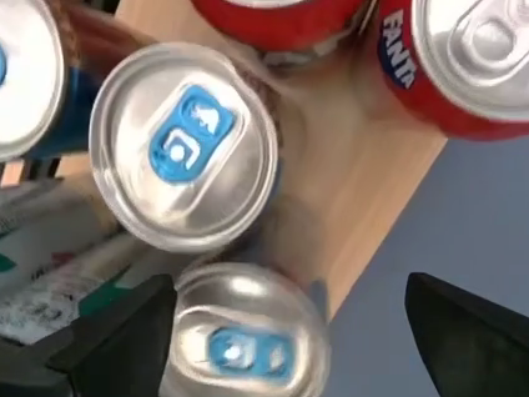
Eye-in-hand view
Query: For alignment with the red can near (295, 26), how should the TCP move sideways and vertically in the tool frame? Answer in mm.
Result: 1 to the right, 69 up
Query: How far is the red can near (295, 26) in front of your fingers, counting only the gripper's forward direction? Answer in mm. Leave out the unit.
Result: 27
